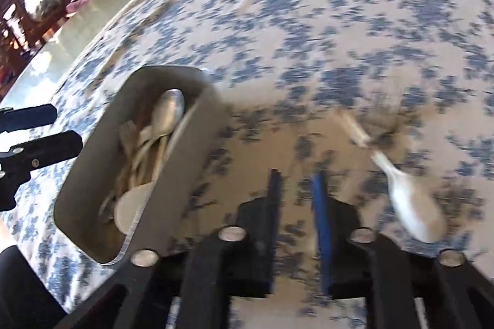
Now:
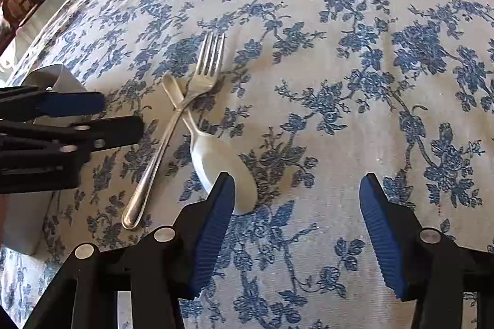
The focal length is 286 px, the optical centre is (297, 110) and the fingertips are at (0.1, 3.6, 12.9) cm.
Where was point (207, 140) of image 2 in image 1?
[410, 180]
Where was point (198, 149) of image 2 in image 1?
[403, 188]
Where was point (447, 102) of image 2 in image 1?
out of view
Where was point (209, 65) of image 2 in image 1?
[383, 105]
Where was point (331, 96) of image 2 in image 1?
[486, 149]
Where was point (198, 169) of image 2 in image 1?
[401, 206]
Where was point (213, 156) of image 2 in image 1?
[418, 196]
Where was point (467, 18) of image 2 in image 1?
out of view
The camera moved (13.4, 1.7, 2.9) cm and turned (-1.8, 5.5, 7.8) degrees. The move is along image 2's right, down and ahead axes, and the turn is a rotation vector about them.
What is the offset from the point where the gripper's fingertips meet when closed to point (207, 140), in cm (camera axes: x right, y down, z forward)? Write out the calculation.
Same point in image 1: (410, 180)
Lens distortion: too large to triangulate
Depth ≈ 18.6 cm
Right of the camera ≈ -6.0 cm
Down from the camera ≈ 2.0 cm
Offset = (right, down, depth) − fingertips = (-6.0, 2.0, 18.6) − (0.1, 3.6, 12.9) = (-6.1, -1.6, 5.7) cm
Between the fingers? no
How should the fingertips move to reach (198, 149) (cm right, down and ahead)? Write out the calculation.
Same point in image 1: (403, 188)
Lens distortion: too large to triangulate
Depth ≈ 18.1 cm
Right of the camera ≈ -6.5 cm
Down from the camera ≈ 2.6 cm
Offset = (right, down, depth) − fingertips = (-6.5, 2.6, 18.1) − (0.1, 3.6, 12.9) = (-6.6, -1.0, 5.2) cm
Between the fingers? no
